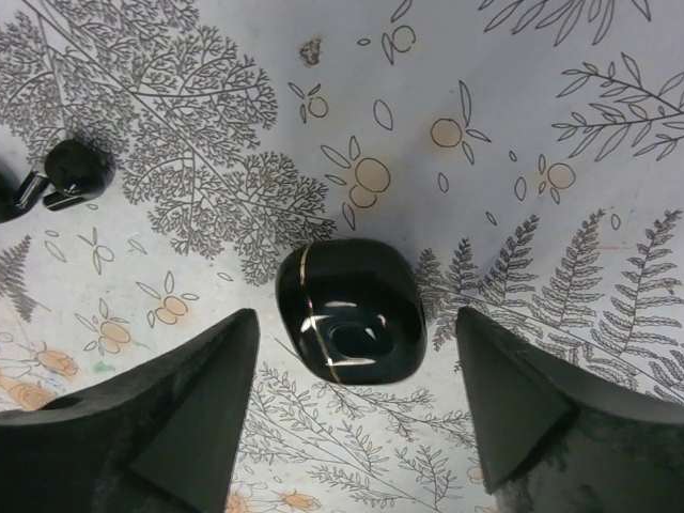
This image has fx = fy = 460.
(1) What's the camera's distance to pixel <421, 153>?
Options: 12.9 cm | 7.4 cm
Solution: 12.9 cm
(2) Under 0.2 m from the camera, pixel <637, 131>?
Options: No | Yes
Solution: Yes
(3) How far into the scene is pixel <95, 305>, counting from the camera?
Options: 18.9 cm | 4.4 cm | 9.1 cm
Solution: 18.9 cm
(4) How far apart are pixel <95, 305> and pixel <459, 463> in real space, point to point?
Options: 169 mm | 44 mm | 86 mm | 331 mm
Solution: 169 mm
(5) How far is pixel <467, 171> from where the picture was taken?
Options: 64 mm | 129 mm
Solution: 129 mm
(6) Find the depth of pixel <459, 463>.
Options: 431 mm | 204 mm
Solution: 204 mm
